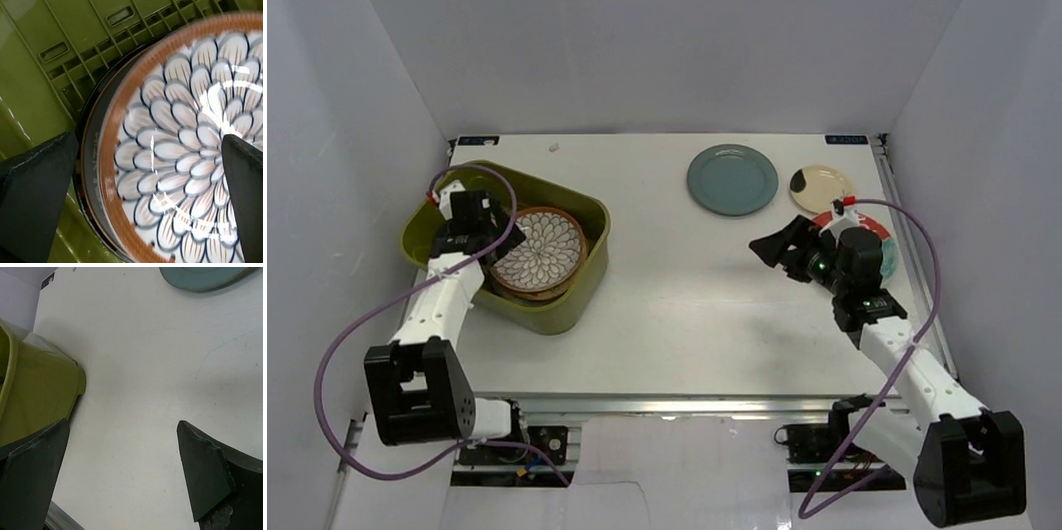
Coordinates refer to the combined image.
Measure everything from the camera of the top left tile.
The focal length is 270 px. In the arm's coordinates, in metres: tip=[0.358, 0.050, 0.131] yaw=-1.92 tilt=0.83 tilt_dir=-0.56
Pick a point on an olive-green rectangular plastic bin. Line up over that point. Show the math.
Olive-green rectangular plastic bin: pixel (20, 32)
Going straight down, the gripper lands at: (142, 133)
Offset right in the image ≈ -0.088 m
Offset up in the image ≈ 0.074 m
Image right, in the arm's axes = (cos(yaw), sin(yaw)) = (cos(-1.92), sin(-1.92)) = (-0.342, -0.940)
Image up, in the arm's axes = (-sin(yaw), cos(yaw)) = (0.940, -0.342)
Move = offset right × image right + offset up × image up = -0.088 × (-0.342, -0.940) + 0.074 × (0.940, -0.342) = (0.100, 0.057) m
New position = tip + move = (0.358, 0.050) + (0.100, 0.057) = (0.458, 0.107) m
Length of the move = √(0.100² + 0.057²) = 0.115 m
Lined up before moving (within 0.02 m)? 0.115 ≥ 0.02, so no
